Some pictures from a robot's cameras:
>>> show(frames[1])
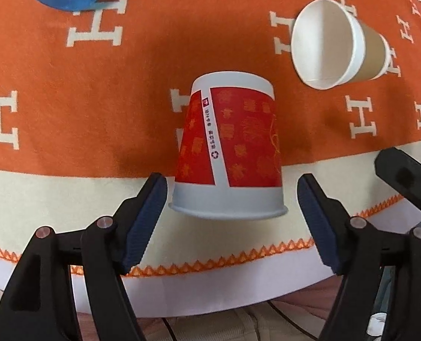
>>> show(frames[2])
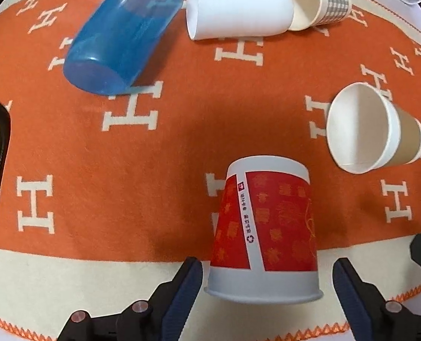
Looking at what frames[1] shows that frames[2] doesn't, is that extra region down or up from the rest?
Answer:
down
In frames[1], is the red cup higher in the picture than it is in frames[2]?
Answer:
yes
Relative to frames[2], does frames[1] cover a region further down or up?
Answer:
down
